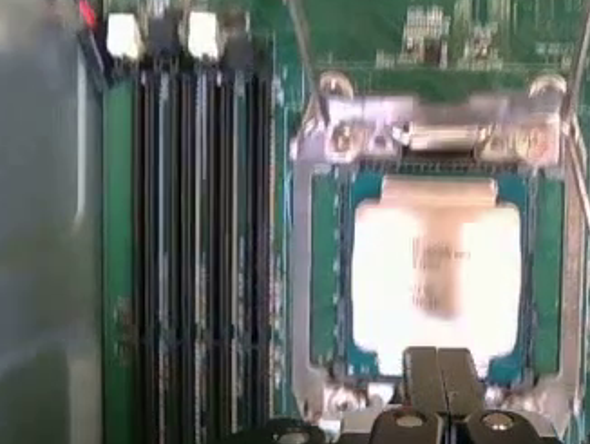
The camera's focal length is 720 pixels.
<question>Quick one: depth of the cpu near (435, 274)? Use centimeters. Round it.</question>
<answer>It's roughly 18 cm from the lens.</answer>
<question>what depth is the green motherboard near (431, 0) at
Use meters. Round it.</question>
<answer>Somewhere near 0.18 m.</answer>
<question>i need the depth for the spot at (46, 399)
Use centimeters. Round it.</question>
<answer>It's 19 cm away.</answer>
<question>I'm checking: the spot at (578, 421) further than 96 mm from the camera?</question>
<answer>Yes.</answer>
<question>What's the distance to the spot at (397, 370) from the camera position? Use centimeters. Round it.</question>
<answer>19 cm from the camera.</answer>
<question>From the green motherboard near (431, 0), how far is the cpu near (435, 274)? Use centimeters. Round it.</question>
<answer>That's roughly 7 cm.</answer>
